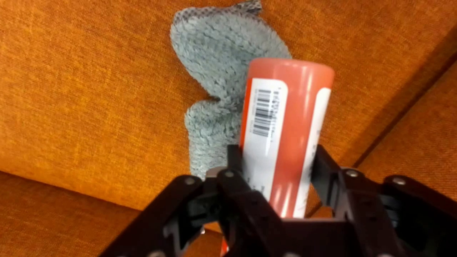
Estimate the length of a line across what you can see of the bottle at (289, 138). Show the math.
True size ~ 4.3 cm
Edges: (241, 130), (317, 143)
Size in pixels = sqrt((317 - 241)**2 + (143 - 130)**2) = 77 px
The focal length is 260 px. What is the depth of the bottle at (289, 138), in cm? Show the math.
Distance = focal length * true size / size in pixels = 260 * 4.3 / 77 = 14.5 cm
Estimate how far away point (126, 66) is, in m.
0.25
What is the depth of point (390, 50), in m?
0.26
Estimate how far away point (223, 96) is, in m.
0.21
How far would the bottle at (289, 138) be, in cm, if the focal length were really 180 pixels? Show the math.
Distance = focal length * true size / size in pixels = 180 * 4.3 / 77 = 10.1 cm
